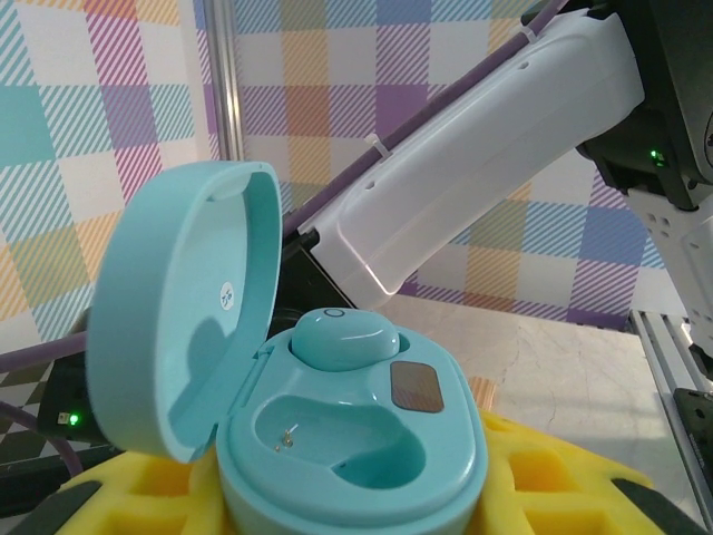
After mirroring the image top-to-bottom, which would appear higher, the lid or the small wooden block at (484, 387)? the small wooden block
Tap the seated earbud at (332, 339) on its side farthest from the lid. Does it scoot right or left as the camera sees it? left
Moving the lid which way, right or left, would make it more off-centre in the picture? left
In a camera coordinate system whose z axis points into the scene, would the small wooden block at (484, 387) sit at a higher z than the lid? yes
